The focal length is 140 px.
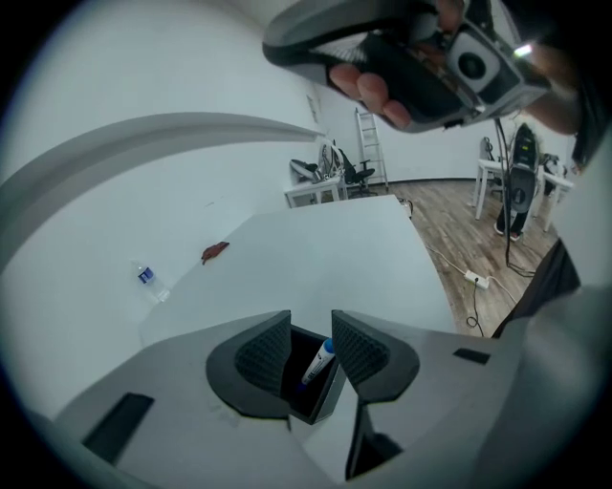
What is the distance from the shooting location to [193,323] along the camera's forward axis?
31.8 cm

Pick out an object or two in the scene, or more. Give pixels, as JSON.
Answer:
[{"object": "marker", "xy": [318, 361]}, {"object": "holder", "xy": [323, 402]}]

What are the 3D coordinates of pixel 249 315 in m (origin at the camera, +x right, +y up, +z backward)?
(-0.138, -0.170, -0.306)

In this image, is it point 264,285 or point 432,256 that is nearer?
point 264,285

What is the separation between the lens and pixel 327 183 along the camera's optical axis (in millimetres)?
1261

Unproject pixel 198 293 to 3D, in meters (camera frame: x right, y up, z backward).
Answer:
(-0.387, -0.178, -0.425)

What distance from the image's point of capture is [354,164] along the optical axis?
3146mm

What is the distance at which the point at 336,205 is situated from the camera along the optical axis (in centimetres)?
71.0

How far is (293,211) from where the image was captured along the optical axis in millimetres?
818

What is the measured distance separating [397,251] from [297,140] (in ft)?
6.572

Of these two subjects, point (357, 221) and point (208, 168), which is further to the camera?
point (208, 168)

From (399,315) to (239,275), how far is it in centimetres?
45.8

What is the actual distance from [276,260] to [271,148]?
1211mm

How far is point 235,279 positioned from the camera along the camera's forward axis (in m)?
0.441

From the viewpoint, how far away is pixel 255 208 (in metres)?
1.043

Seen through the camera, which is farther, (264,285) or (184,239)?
(184,239)

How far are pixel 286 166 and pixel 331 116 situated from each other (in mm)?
2566

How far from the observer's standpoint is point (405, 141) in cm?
251.5
